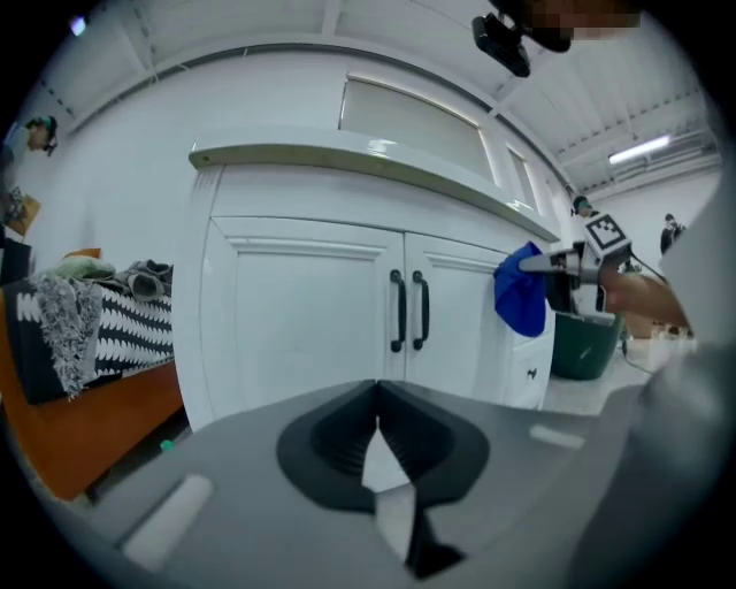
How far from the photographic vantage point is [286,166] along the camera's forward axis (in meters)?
0.210

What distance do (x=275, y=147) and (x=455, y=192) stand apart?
31.2cm

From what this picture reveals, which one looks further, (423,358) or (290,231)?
(423,358)

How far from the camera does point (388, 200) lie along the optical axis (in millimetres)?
258

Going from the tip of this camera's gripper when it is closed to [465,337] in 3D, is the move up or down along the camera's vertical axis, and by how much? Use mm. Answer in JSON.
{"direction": "down", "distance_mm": 28}

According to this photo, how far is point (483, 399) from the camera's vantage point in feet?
1.009

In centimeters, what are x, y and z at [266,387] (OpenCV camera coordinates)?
(-14.0, 12.4, 19.4)

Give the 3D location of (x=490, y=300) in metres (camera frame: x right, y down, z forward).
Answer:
(0.250, 0.014, 0.324)

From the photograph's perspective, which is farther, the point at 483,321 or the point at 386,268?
the point at 483,321

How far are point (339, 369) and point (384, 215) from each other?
237 millimetres

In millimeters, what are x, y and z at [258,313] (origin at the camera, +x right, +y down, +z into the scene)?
(-145, 25, 198)

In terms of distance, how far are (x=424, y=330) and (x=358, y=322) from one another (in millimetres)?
99

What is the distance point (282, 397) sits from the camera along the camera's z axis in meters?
0.199

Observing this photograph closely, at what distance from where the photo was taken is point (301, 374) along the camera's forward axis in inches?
8.27

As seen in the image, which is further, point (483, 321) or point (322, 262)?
point (483, 321)

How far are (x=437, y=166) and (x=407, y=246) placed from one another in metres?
0.157

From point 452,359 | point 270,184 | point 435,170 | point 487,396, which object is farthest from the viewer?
point 487,396

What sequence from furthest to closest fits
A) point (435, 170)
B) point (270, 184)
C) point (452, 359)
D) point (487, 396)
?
point (487, 396) > point (452, 359) > point (435, 170) > point (270, 184)

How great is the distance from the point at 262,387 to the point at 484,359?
1.305 ft

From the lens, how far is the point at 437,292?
28.0 cm

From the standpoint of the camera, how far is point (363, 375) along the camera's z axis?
0.770ft

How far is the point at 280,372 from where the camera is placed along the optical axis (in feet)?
0.661

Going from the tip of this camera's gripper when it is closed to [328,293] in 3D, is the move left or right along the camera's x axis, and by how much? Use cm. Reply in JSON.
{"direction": "left", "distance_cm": 6.6}

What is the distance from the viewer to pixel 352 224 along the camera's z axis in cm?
24.1

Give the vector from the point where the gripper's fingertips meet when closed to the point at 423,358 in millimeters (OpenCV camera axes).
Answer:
(76, 50, 155)

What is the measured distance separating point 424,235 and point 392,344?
0.612 feet

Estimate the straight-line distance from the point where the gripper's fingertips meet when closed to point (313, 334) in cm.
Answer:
13.8
